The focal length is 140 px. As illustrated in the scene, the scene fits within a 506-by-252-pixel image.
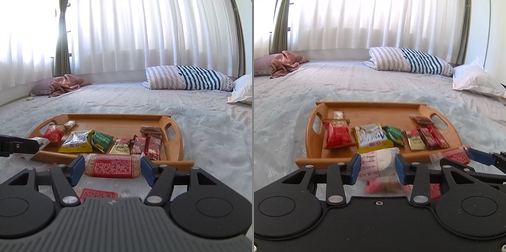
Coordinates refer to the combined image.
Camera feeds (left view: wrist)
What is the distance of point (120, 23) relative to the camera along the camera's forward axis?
1.395m

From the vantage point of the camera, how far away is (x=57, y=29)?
1333 millimetres

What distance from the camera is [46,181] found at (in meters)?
0.080

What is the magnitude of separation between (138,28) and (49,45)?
41.42 inches

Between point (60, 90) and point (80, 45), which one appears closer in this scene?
point (60, 90)

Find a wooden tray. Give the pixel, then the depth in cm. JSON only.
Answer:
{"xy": [175, 139], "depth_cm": 28.3}

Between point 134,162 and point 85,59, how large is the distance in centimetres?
179.4

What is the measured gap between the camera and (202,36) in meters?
1.282

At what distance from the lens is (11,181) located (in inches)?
2.34

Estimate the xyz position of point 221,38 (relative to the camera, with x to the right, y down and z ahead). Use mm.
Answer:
(1177, -1025, 1201)

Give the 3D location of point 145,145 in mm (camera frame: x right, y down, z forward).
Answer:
(38, 38, 283)

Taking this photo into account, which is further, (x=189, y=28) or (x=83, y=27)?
(x=83, y=27)

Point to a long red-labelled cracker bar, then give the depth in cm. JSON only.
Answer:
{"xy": [112, 167], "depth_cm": 13.8}

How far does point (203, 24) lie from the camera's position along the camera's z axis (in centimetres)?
120.6

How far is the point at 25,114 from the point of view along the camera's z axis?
1.871 feet

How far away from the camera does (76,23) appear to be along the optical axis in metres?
1.423

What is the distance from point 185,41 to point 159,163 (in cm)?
164.8

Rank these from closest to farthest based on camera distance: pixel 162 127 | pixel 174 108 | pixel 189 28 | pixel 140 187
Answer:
pixel 140 187, pixel 162 127, pixel 174 108, pixel 189 28

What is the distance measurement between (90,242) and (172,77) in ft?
4.062
